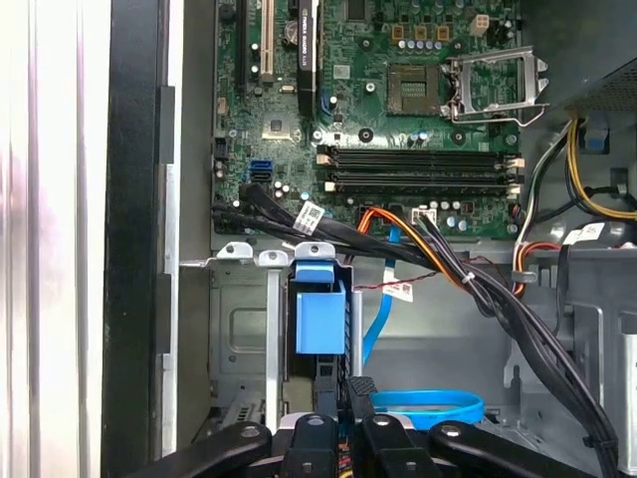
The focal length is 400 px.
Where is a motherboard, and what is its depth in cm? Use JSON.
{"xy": [336, 90], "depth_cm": 31.4}
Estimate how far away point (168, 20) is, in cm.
15.9
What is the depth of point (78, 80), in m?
0.325
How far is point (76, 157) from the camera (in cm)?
32.4
